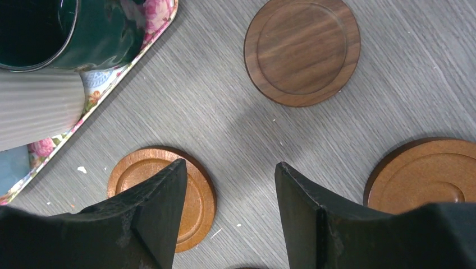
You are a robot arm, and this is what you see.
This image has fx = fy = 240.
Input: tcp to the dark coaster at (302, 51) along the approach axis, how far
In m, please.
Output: 0.091 m
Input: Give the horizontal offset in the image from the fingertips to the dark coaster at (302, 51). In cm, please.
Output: right by 5.6 cm
